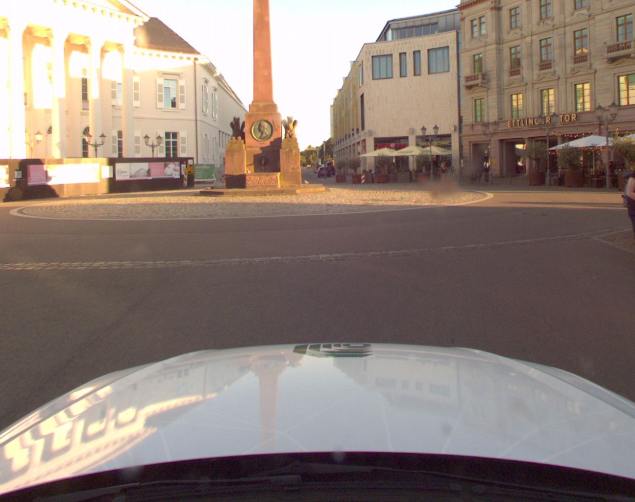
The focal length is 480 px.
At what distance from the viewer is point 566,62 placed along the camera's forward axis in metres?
34.5

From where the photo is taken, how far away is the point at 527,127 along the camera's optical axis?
123ft

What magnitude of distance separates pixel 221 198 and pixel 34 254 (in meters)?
11.5

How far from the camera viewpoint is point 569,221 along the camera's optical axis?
11.6 metres

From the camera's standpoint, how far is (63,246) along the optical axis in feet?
32.1

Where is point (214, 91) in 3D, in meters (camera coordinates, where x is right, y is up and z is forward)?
(-12.55, 19.09, 55.92)

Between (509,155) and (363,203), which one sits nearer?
(363,203)

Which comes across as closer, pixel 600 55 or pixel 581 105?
pixel 600 55

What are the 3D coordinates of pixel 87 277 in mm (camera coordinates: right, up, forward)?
(-3245, -334, 6980)

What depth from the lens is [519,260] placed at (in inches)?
289

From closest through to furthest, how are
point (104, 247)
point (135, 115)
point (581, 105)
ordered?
point (104, 247), point (581, 105), point (135, 115)

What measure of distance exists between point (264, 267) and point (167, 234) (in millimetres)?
4407

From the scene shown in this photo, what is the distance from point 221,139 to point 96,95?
27.6 metres

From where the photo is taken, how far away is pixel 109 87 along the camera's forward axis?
137 feet

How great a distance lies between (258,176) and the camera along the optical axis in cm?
2208

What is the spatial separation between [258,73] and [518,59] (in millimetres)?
26518

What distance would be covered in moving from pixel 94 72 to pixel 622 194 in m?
39.7

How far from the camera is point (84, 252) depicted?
9.02 m

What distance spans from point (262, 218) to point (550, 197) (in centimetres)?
1220

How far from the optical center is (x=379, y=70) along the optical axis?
4740cm

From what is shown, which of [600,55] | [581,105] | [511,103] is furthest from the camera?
[511,103]

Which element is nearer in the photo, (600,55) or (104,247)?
(104,247)

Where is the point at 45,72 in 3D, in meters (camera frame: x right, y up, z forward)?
(-22.22, 14.31, 37.31)
